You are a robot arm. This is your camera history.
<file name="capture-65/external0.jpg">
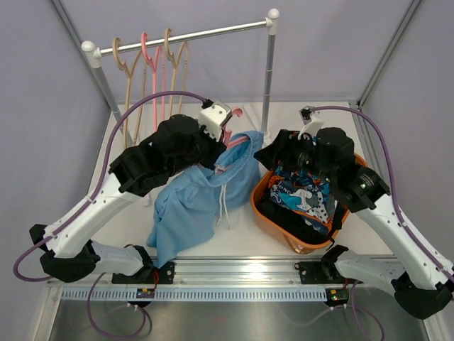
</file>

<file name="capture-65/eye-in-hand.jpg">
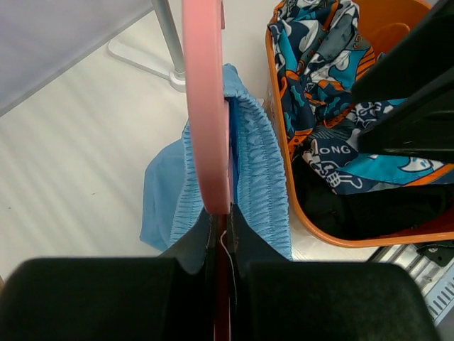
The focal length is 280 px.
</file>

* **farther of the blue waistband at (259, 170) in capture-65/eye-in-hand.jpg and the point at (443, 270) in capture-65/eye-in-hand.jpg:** The point at (443, 270) in capture-65/eye-in-hand.jpg
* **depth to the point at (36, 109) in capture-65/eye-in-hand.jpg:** 582 mm
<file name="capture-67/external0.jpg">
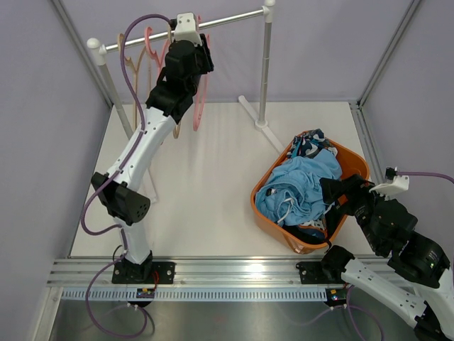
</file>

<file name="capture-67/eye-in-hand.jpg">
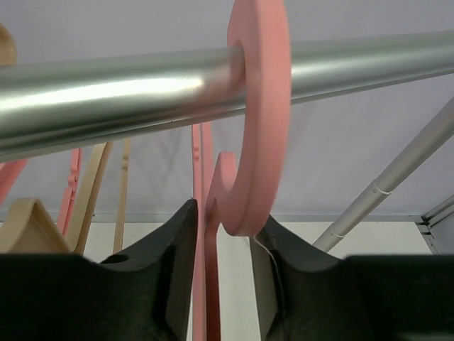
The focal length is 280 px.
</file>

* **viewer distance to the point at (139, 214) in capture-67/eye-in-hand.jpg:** 616 mm
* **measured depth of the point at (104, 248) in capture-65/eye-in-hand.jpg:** 499 mm
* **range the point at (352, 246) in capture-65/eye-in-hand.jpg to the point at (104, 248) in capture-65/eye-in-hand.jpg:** 413 mm
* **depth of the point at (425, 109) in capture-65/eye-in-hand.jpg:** 129 mm
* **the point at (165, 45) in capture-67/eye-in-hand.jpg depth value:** 332 mm
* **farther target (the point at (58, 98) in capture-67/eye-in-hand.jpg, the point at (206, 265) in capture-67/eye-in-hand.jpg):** The point at (206, 265) in capture-67/eye-in-hand.jpg
